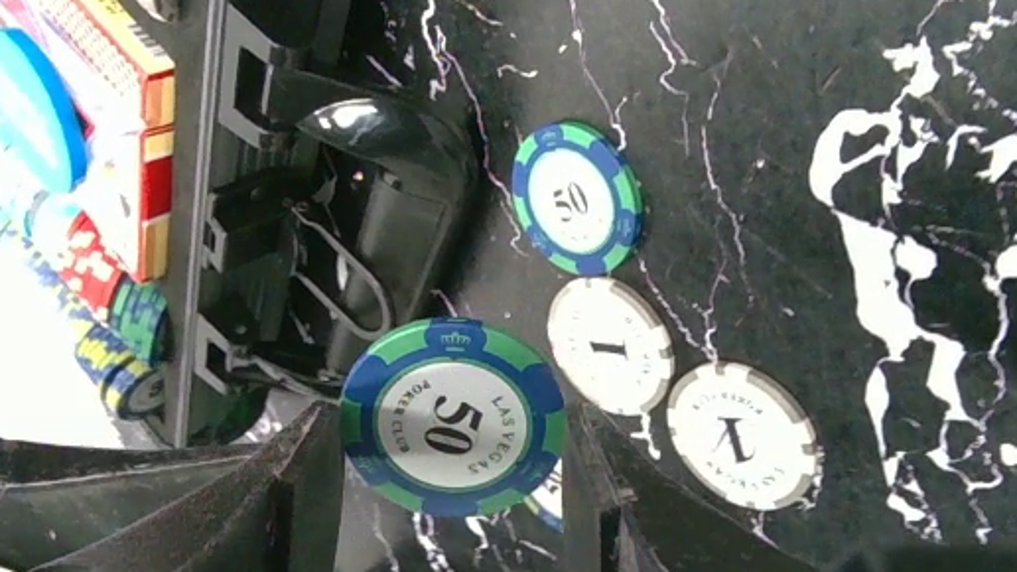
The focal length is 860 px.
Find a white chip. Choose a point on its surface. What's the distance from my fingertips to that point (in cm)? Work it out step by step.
Where the fingertips would meet: at (452, 423), depth ≈ 14.9 cm
White chip: at (610, 342), depth ≈ 22.9 cm
Ahead = object depth − fingertip depth = 22.9 − 14.9 = 8.0 cm
Right of the fingertips ≈ 3.8 cm
Down from the fingertips ≈ -1.2 cm
Distance = √(ahead² + right² + down²) = √(8.0² + 3.8² + (-1.2)²) = 8.9 cm
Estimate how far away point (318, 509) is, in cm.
11.5
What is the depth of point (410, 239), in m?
0.24
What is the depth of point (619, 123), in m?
0.20
